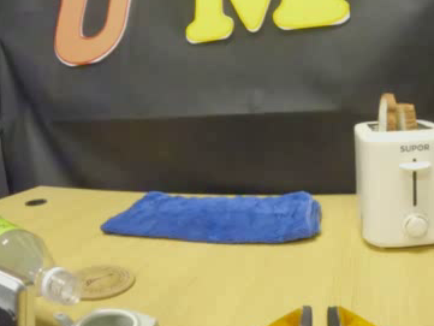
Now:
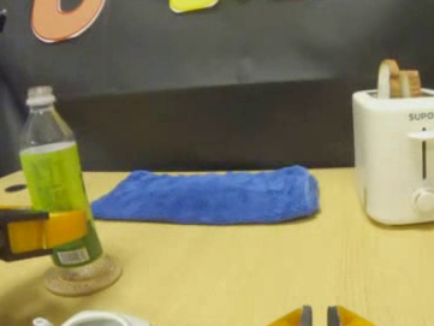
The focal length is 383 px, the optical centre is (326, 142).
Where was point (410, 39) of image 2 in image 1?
[411, 72]
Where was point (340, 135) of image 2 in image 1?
[345, 164]
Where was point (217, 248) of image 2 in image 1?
[222, 264]
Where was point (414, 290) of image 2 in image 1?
[396, 307]
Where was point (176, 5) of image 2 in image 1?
[191, 36]
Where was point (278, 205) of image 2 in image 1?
[281, 227]
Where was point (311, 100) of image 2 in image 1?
[318, 130]
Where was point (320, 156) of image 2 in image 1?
[325, 184]
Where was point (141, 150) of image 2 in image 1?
[157, 173]
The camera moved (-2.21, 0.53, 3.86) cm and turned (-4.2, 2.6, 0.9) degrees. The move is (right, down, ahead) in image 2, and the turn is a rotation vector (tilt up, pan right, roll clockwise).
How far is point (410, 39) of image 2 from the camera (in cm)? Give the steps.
In image 1: (411, 72)
Lens distortion: too large to triangulate
Depth by eye: about 60.9 cm
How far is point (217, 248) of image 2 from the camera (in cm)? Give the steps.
In image 1: (222, 264)
Lens distortion: too large to triangulate
Depth by eye: about 40.7 cm
